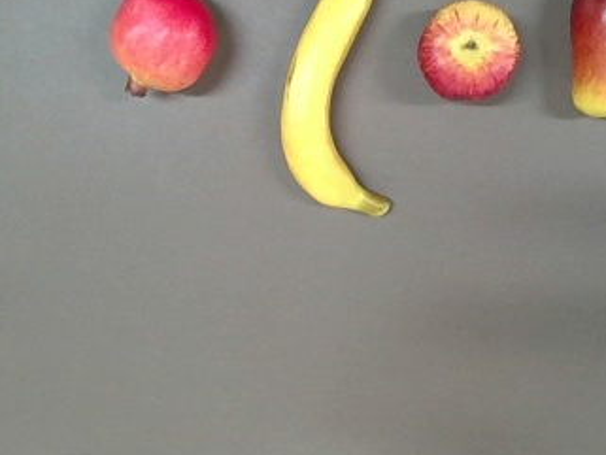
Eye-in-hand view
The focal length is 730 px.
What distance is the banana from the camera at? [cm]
56.1 centimetres.
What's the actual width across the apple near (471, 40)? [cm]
7.1 centimetres.
